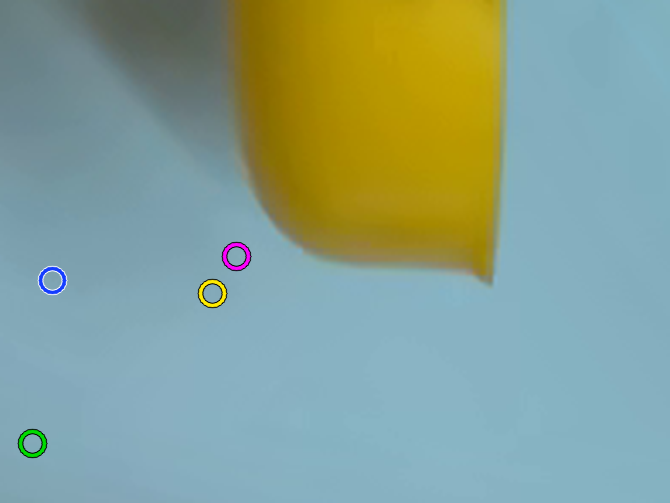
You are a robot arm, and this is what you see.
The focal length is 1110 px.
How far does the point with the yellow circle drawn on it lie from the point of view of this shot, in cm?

26.1

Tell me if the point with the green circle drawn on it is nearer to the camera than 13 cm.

No.

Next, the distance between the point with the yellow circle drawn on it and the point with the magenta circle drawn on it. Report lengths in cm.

1.2

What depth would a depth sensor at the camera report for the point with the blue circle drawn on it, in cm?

25.2

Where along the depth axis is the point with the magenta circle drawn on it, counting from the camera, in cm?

26.8

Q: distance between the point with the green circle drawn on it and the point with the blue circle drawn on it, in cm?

3.7

